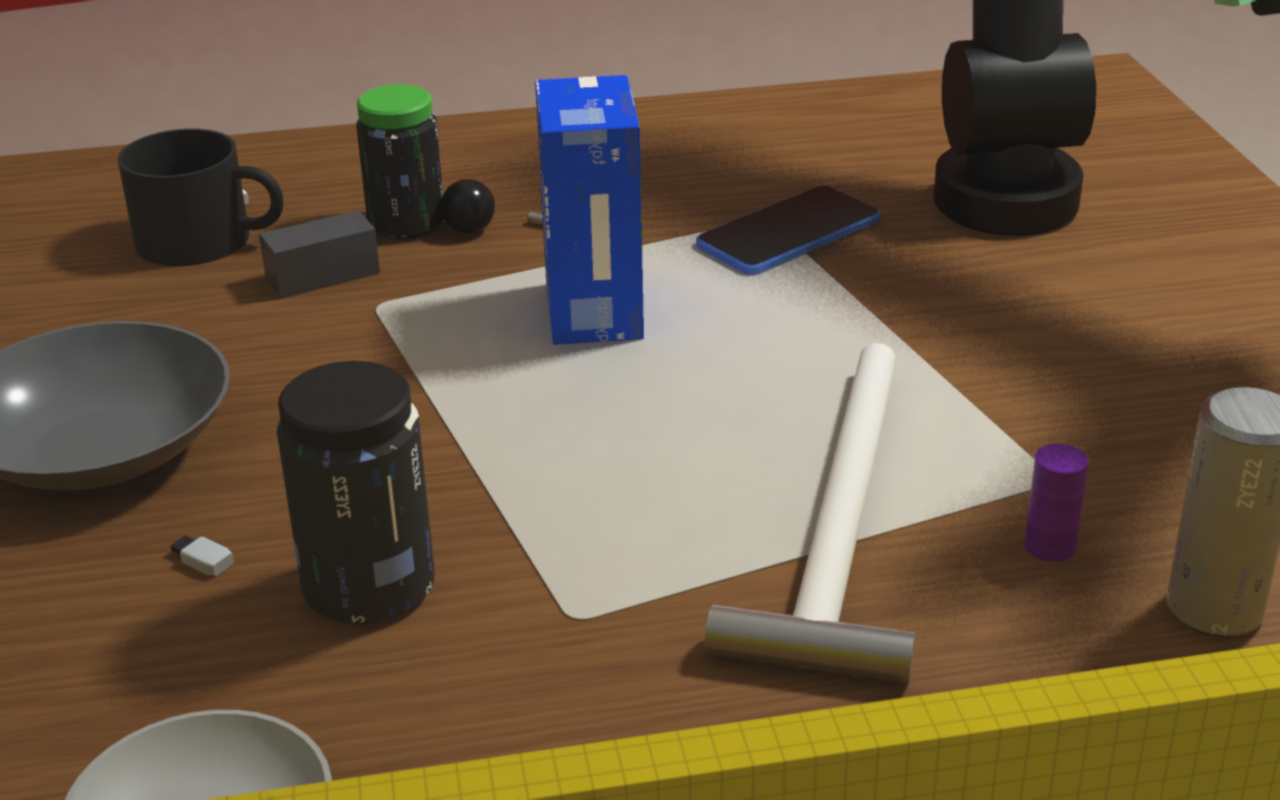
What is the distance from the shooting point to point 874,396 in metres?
1.134

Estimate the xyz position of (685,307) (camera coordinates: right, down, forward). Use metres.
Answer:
(0.033, -0.067, 1.284)

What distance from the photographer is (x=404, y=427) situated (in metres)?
0.947

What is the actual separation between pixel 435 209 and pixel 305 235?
11.7 centimetres

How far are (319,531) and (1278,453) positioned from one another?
504mm

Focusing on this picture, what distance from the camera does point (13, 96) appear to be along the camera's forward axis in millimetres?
3652

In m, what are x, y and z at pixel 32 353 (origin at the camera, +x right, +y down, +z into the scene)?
(-0.407, -0.031, 1.181)

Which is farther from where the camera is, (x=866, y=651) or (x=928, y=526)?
(x=928, y=526)

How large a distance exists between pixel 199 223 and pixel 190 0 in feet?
9.765

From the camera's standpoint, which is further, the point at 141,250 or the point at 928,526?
the point at 141,250

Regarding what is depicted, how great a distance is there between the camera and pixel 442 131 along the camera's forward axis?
1.559 meters

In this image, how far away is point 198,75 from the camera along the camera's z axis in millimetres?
3729

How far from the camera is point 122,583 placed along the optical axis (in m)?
1.027

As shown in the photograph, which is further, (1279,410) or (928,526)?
(928,526)

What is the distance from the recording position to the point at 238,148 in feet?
5.041

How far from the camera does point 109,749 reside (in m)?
0.876

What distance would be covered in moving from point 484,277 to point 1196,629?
59.9 cm
